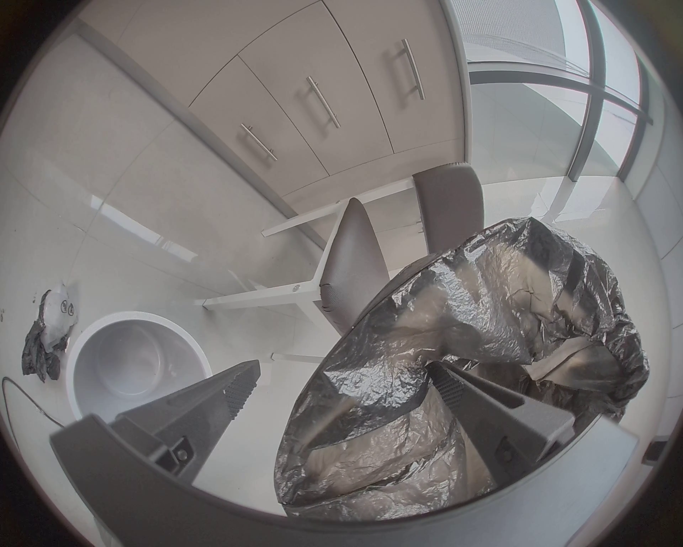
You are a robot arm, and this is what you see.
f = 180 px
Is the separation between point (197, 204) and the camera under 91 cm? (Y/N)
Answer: Y.
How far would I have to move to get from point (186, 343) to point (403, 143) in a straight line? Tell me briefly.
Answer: Straight line: 68.0 cm.
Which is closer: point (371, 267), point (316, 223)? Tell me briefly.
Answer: That's point (371, 267).
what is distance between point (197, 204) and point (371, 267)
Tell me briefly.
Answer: It's about 56.0 cm.
